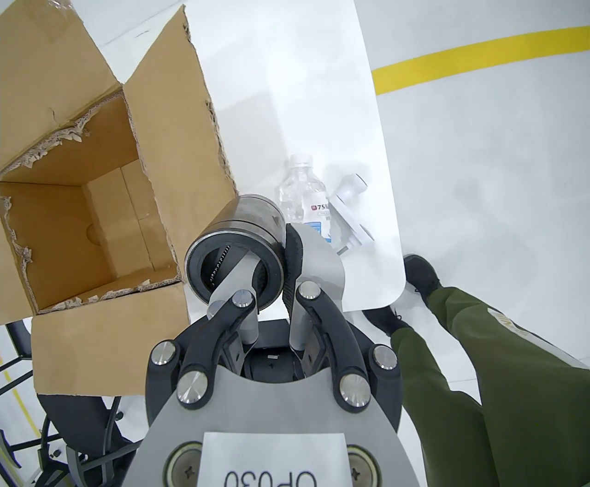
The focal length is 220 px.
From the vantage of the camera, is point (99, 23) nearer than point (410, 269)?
Yes

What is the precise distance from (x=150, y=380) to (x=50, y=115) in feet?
1.104

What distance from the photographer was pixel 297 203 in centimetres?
36.9

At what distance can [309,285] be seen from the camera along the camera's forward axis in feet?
0.291

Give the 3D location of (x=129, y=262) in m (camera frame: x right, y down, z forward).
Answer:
(-0.308, 0.045, 0.464)

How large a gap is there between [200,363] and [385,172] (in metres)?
0.357

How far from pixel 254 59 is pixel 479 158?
36.81 inches

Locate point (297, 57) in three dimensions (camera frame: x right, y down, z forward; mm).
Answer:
(32, -289, 334)

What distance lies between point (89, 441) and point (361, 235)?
1.480m

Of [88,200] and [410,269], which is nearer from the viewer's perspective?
[88,200]

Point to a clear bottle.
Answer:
[304,194]

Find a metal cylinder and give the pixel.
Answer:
[249, 216]

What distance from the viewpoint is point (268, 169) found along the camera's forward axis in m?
0.375

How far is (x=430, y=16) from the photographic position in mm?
747

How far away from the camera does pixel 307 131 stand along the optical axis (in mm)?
351

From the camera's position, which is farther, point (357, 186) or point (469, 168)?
point (469, 168)

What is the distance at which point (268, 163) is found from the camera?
1.224 ft

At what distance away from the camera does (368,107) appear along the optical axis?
0.324m

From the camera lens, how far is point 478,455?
337 millimetres
